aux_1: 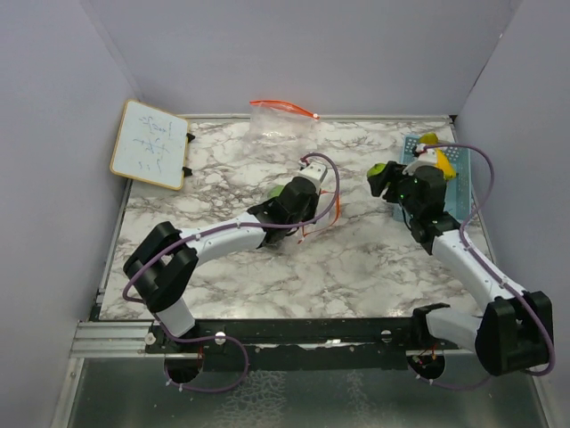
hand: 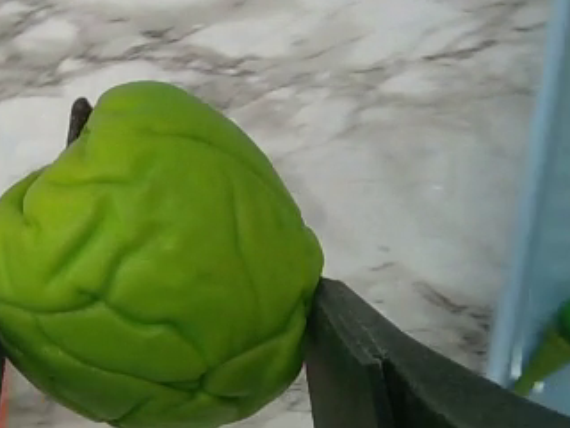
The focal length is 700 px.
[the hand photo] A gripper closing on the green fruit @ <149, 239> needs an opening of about 0.063 m.
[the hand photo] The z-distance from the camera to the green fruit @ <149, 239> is 0.117 m.
